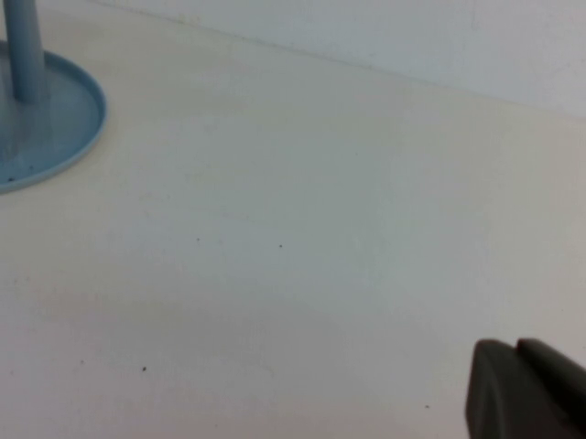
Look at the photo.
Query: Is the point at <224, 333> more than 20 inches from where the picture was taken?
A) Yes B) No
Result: B)
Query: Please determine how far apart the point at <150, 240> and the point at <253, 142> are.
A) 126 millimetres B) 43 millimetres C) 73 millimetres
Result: A)
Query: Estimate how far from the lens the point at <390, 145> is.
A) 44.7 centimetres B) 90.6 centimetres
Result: A)
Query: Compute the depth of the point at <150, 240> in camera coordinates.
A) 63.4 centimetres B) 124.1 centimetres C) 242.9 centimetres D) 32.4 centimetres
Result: D)
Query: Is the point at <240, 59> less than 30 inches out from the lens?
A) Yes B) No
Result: A)
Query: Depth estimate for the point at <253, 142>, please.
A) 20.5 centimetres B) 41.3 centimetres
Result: B)
